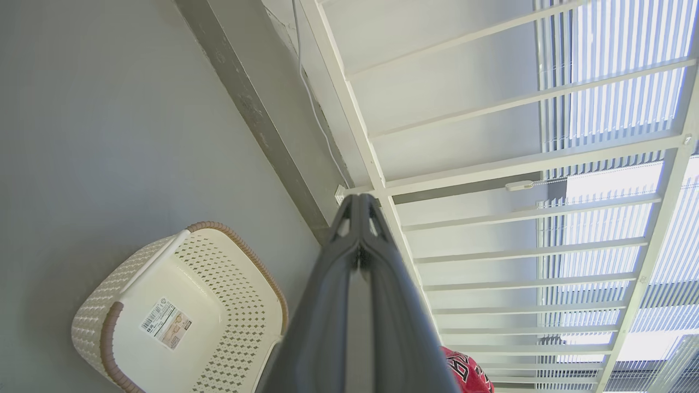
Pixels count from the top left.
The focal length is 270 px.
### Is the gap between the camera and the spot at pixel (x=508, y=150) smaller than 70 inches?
Yes

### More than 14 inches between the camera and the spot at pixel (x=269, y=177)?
Yes

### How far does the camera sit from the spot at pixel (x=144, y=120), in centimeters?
About 48.0 centimeters.

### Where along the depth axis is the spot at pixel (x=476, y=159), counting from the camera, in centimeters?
The depth is 107.1 centimeters.

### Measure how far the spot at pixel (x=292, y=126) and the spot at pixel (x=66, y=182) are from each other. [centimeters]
53.6 centimeters or so.

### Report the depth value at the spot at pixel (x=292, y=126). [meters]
Around 0.810 meters.

